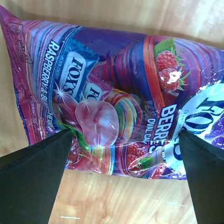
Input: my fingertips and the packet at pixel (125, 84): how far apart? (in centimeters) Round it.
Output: 6 cm
